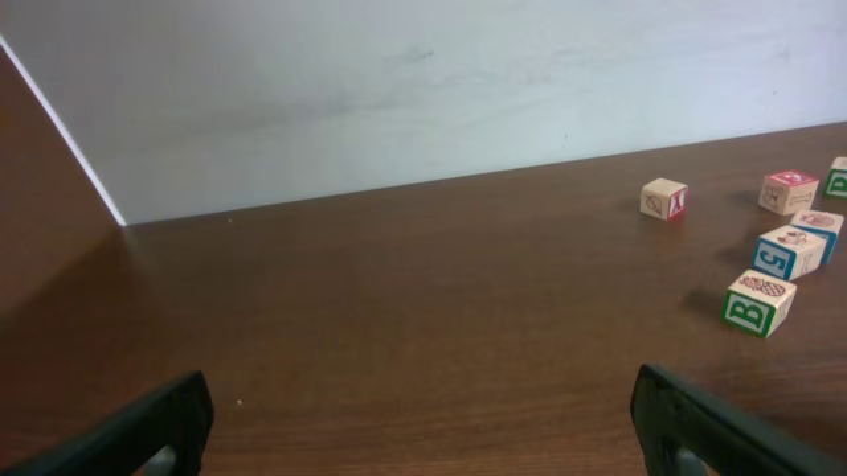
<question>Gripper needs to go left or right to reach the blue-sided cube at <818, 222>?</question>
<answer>right</answer>
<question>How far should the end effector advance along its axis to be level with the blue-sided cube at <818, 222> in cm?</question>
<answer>24.4</answer>
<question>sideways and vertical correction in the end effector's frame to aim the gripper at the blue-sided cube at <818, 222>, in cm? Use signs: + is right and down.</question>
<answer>31.7, 6.7</answer>
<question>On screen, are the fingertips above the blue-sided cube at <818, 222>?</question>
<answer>no</answer>
